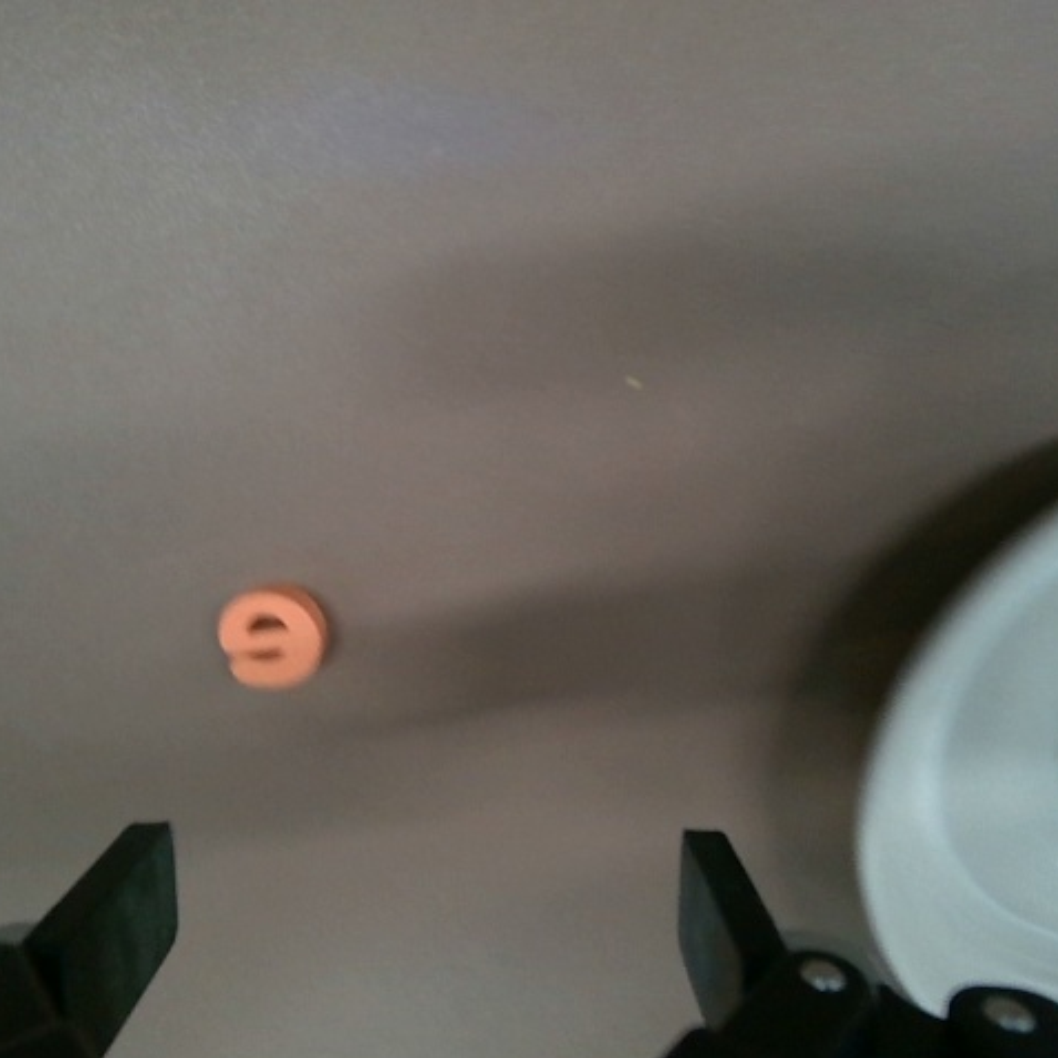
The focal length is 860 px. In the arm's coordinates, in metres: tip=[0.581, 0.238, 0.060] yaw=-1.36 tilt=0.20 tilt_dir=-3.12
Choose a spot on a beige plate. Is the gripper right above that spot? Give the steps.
Beige plate: at (997, 777)
Spot straight below the gripper: (456, 687)
Offset right in the image ≈ 0.141 m
Offset up in the image ≈ -0.023 m
Image right, in the arm's axes = (cos(yaw), sin(yaw)) = (cos(-1.36), sin(-1.36)) = (0.209, -0.978)
Image up, in the arm's axes = (-sin(yaw), cos(yaw)) = (0.978, 0.209)
Move = offset right · image right + offset up · image up = 0.141 · (0.209, -0.978) + (-0.023) · (0.978, 0.209) = (0.007, -0.143) m
New position = tip + move = (0.581, 0.238) + (0.007, -0.143) = (0.588, 0.095) m
Length of the move = √(0.007² + (-0.143)²) = 0.143 m
Lined up (within 0.02 m)? 0.143 ≥ 0.02, so no
